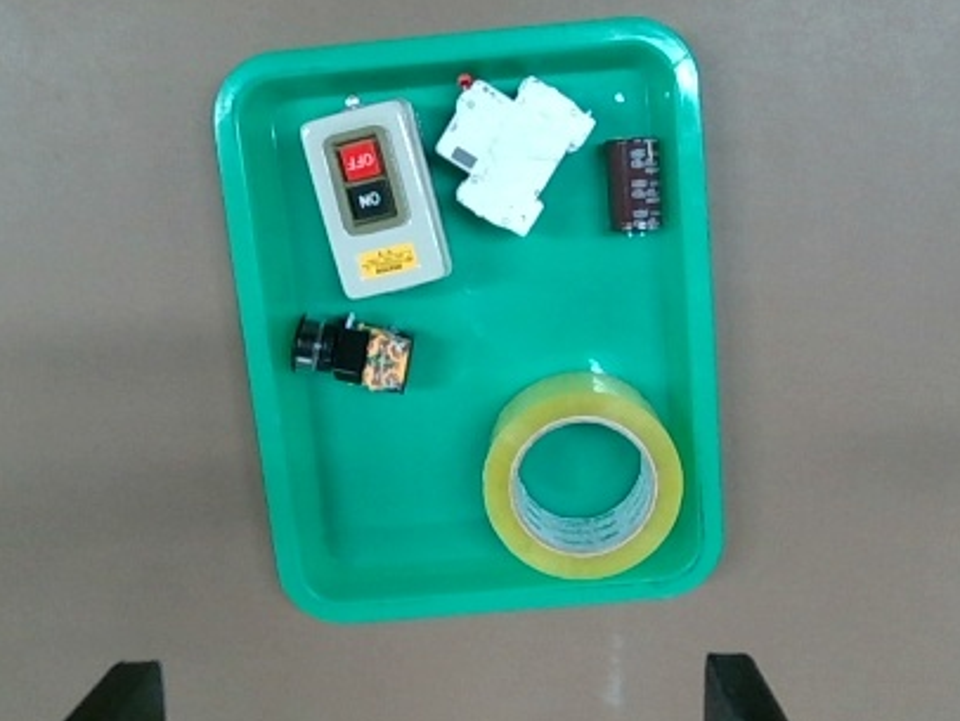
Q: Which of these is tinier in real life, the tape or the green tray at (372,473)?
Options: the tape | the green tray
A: the tape
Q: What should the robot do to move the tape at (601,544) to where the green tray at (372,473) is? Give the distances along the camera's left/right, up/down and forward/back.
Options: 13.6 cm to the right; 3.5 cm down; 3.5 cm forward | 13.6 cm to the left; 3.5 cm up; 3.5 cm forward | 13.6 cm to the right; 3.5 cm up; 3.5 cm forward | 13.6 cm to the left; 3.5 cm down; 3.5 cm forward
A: 13.6 cm to the left; 3.5 cm up; 3.5 cm forward
